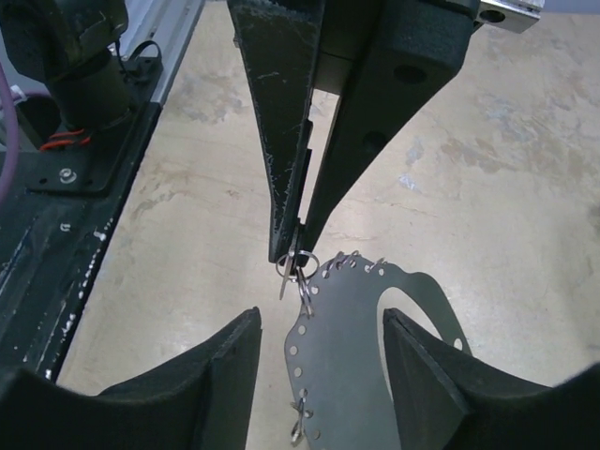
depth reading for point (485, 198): 35.4 cm
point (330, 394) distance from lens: 19.5 cm
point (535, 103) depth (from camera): 42.8 cm
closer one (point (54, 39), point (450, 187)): Point (54, 39)
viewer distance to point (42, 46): 31.3 cm
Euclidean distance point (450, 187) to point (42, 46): 34.5 cm
